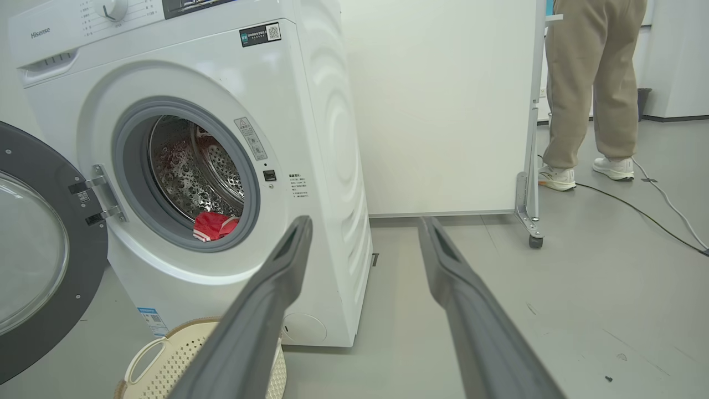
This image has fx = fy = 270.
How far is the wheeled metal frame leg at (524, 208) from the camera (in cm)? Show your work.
Actual size ≈ 26.1 cm
Opposite edges: (517, 178), (535, 247)
Size in pixels = √((535 − 517)² + (247 − 178)²) = 71 px
Depth = focal length × actual size ÷ size in pixels = 270 × 26.1 ÷ 71 = 99.3 cm
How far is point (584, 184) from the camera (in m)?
1.35
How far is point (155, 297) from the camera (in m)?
0.68
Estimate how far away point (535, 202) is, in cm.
105.2
